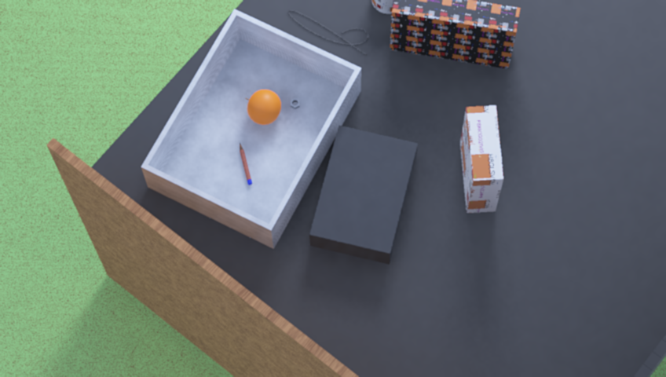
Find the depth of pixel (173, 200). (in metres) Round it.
3.5
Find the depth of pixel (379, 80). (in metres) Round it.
3.5
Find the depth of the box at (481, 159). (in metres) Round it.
3.3
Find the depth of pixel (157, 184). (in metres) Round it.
3.4
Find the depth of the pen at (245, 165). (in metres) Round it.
3.5
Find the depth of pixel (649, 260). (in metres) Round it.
3.4
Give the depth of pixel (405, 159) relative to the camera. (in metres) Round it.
3.4
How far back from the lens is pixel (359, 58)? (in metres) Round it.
3.6
